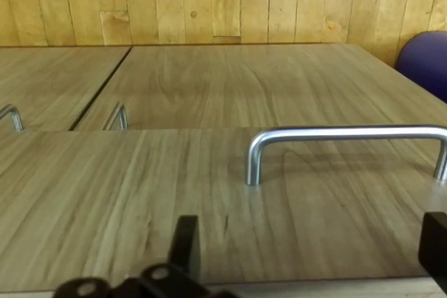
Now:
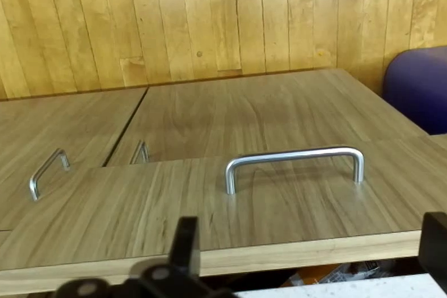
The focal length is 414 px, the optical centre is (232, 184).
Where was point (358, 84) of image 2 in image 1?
[378, 62]
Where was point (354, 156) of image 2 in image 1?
[445, 140]
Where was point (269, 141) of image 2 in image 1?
[281, 118]
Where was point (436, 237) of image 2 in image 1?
on the gripper
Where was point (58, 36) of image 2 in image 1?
out of view
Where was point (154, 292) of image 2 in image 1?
on the gripper
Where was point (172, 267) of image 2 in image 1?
on the gripper
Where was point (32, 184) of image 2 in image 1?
out of view
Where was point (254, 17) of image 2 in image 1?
out of view
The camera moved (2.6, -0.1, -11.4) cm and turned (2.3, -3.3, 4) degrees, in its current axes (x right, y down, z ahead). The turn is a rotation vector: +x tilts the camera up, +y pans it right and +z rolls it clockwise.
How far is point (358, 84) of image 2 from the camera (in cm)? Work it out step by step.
Match in image 1: (378, 62)
Lens distortion: small
Corrected for the turn = (378, 62) rotated by (-2.3, 3.3, -4) degrees = (395, 67)
Disparity in x = 395 - 358 = 37 px
Pixels from centre = 395 - 232 = 163 px
Depth = (focal length · move right - pixels from centre · move ahead) / disparity = (414 · 2.6 - 163 · (-11.4)) / 37 = (1076.4 - (-1858.2)) / 37 = 2934.6 / 37 = 79.3 cm
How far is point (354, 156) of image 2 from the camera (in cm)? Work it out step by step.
Match in image 1: (445, 140)
Lens distortion: small
Corrected for the turn = (445, 140) rotated by (-2.3, 3.3, -4) degrees = (472, 140)
Disparity in x = 472 - 354 = 118 px
Pixels from centre = 472 - 232 = 240 px
Depth = (focal length · move right - pixels from centre · move ahead) / disparity = (414 · 2.6 - 240 · (-11.4)) / 118 = (1076.4 - (-2736)) / 118 = 3812.4 / 118 = 32.3 cm
